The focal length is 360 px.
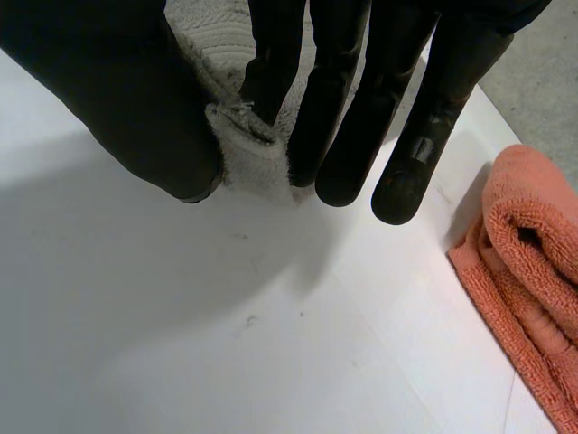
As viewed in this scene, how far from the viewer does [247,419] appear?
11.3 centimetres

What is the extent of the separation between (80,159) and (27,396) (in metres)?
0.072

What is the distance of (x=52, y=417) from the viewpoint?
0.085 meters

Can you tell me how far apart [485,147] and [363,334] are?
34.6 centimetres

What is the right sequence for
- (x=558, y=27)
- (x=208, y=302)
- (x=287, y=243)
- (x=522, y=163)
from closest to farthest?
1. (x=208, y=302)
2. (x=287, y=243)
3. (x=522, y=163)
4. (x=558, y=27)

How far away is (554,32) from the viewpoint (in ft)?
1.626

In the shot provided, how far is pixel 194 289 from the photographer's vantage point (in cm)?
12.3

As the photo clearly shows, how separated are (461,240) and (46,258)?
247 mm

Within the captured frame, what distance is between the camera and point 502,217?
0.658 ft

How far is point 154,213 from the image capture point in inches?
5.01

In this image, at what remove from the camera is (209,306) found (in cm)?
12.3

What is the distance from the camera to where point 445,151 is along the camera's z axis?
32.6 cm

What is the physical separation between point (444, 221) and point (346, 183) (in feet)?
0.569

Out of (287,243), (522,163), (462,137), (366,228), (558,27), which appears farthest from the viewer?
(558,27)

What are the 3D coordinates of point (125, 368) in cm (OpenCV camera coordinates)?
(-4.5, 4.3, 9.9)

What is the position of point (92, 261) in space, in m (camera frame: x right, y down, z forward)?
(-0.059, 0.015, 0.108)

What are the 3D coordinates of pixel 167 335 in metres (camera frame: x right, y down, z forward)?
(-0.037, 0.038, 0.110)

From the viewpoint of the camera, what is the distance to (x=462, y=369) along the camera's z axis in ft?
0.630

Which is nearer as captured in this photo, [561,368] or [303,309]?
[303,309]

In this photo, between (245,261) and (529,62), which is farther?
(529,62)

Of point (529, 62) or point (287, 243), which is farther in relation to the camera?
point (529, 62)

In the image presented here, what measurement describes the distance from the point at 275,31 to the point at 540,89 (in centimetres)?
57.0

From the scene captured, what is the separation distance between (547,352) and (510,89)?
1.559 feet
